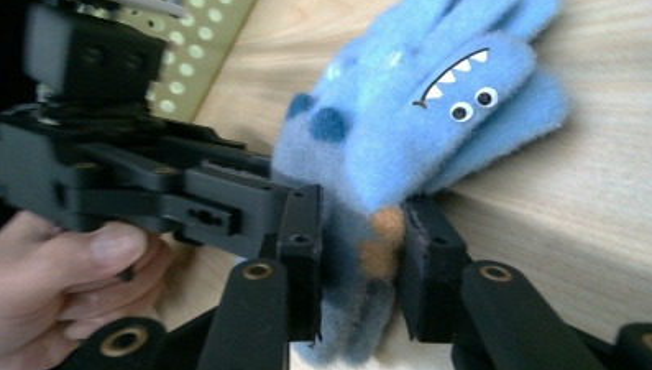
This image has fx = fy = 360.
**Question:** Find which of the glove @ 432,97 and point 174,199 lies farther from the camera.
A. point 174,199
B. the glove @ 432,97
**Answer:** A.

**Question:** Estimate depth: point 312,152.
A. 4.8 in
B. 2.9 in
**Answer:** A.

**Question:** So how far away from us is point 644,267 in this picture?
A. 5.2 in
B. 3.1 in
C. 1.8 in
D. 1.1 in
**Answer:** B.

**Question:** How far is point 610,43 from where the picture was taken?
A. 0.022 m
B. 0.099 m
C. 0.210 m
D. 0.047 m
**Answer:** B.

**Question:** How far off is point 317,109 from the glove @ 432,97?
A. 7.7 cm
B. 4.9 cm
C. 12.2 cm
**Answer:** B.

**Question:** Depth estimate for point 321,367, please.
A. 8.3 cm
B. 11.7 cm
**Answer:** B.

